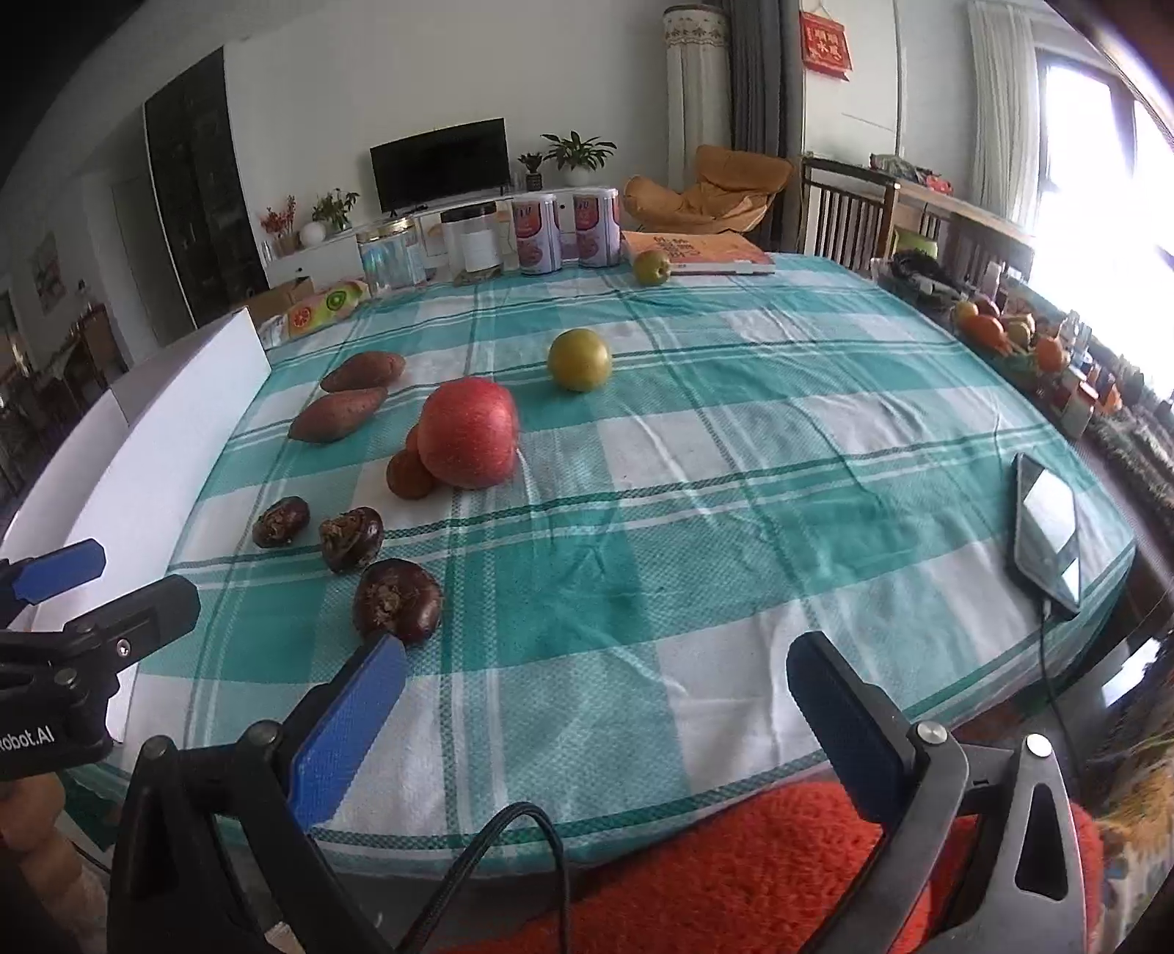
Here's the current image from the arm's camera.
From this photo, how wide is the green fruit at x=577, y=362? 49mm
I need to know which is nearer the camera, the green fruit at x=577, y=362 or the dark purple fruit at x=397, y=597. The dark purple fruit
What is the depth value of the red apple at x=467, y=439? 238mm
